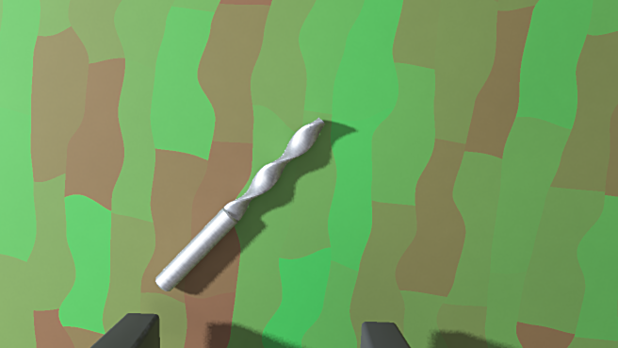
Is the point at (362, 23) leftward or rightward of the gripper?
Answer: right
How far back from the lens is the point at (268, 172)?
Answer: about 14.1 cm
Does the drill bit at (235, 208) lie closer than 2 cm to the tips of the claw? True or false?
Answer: false
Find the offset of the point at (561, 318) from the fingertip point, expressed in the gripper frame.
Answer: right: 8.4 cm, up: 0.2 cm, forward: 1.2 cm
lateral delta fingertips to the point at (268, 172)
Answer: right: 0.2 cm
